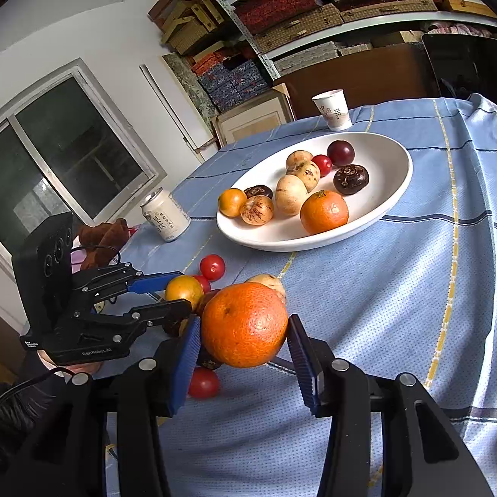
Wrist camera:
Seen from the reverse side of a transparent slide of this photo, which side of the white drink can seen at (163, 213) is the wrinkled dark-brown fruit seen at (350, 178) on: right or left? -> left
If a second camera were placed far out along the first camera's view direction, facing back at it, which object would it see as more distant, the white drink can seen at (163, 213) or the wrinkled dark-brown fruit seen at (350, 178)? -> the wrinkled dark-brown fruit
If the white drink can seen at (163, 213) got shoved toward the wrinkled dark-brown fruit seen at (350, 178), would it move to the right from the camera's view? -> yes
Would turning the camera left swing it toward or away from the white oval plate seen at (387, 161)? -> away from
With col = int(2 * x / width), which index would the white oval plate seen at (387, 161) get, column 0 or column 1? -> column 1
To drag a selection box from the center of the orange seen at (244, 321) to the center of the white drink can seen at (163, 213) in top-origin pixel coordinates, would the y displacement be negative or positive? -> negative
